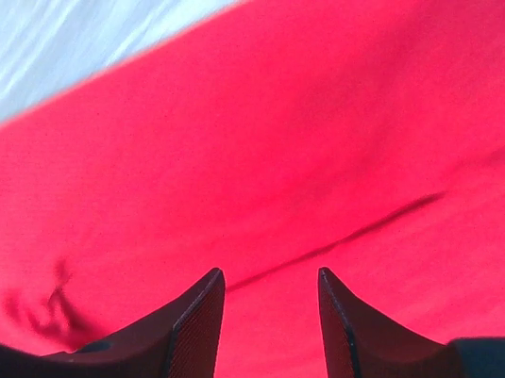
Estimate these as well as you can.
Q1. The red cloth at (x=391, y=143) closer than 0.12 m to the fingertips? Reply YES or NO.
A1. YES

